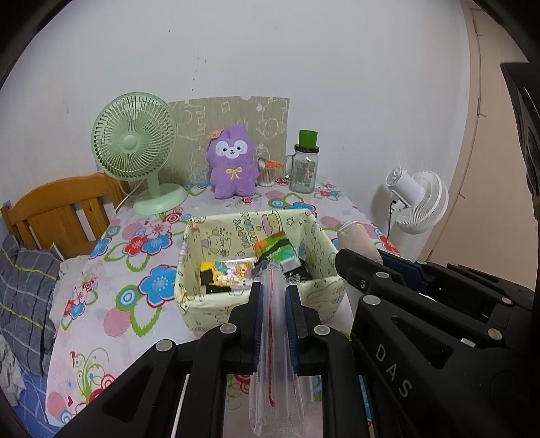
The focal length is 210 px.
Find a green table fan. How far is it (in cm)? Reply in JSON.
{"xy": [134, 134], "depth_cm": 32.6}
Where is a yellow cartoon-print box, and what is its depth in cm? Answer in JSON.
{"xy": [222, 236], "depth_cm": 32.3}
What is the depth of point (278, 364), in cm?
8.9
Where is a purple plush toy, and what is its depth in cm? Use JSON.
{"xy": [231, 154], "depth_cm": 53.5}
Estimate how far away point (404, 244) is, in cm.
114.5
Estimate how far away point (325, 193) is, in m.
0.623
